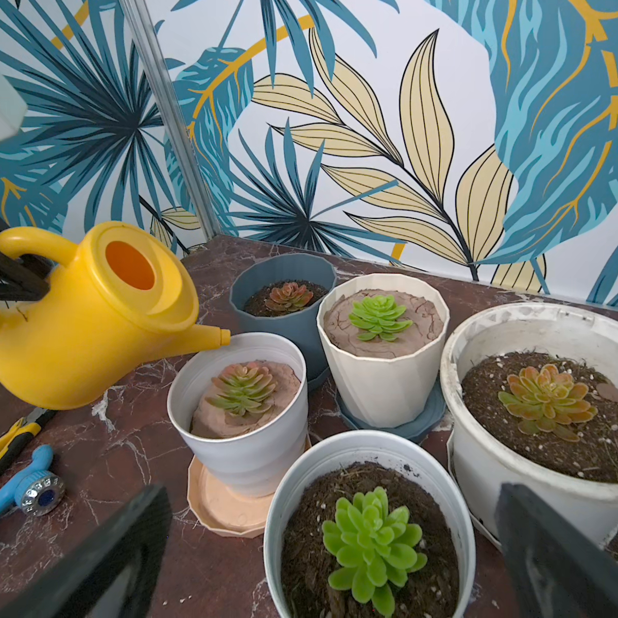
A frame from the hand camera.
Compared with the fingertips, the white pot at pixel (351,447) sits off to the side by 1.4 cm to the right.
The gap from the gripper tips to the yellow watering can is around 20.7 cm.
The TCP reaches the bright green succulent at pixel (372,537) after a tool-frame translation of 2.4 cm to the right, 12.5 cm down and 6.7 cm forward.
Looking down the gripper's axis, the fingertips are behind the white pot at pixel (351,447) by 13.6 cm.
